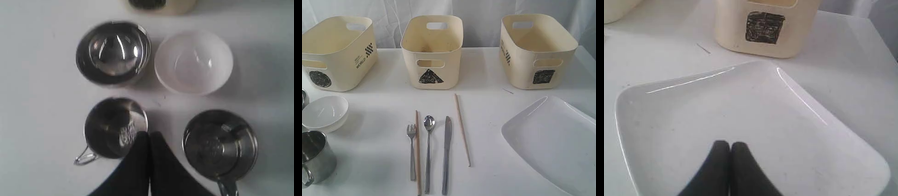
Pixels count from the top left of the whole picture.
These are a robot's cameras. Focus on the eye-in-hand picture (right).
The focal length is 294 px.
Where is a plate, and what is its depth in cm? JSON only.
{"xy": [749, 106], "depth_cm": 38.1}
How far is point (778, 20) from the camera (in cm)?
41.3
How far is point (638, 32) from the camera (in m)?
0.506
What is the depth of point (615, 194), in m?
0.268
